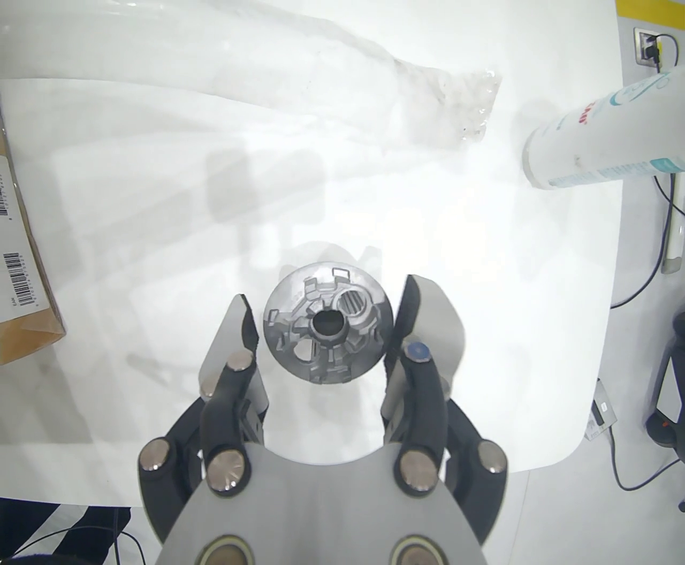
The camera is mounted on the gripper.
To widen the gap between the round grey metal disc and the white bottle @ (599, 145), which way in the picture should the round grey metal disc be slid, right or left?
Answer:
left
If the arm slides the round grey metal disc to the right in the image, does that move it toward or away from the white bottle @ (599, 145)?
Answer:
toward
